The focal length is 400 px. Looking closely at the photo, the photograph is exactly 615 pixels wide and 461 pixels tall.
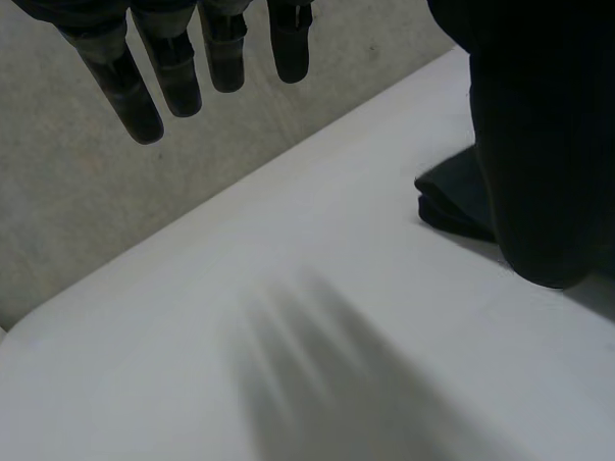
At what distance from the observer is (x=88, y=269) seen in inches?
26.02

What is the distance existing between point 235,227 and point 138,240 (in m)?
0.223

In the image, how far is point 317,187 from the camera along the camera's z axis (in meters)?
0.549

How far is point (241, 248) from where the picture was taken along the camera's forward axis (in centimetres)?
50.0

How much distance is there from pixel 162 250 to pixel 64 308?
0.163m

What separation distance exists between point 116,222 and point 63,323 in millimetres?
187

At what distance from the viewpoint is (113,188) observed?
64.0 cm

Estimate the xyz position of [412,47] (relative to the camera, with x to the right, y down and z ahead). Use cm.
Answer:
(20.0, -34.9, 76.3)

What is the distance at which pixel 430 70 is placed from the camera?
739 mm

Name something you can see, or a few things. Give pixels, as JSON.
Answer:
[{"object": "shorts", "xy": [450, 198]}]

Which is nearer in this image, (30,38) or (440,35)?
(30,38)

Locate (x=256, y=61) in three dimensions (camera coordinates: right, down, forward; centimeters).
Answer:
(-8.5, -28.1, 66.5)

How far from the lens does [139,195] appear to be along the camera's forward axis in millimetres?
657

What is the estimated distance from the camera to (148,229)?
67.7 cm

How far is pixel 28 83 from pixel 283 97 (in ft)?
1.251

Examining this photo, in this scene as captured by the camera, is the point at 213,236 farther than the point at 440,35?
No

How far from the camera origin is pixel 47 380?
424 millimetres
